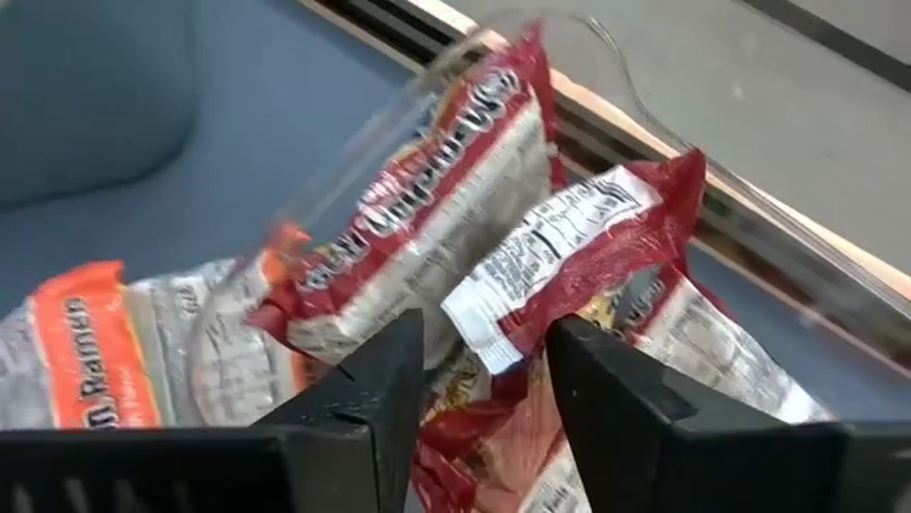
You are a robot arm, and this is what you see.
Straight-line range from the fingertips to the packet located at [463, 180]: 49 mm.
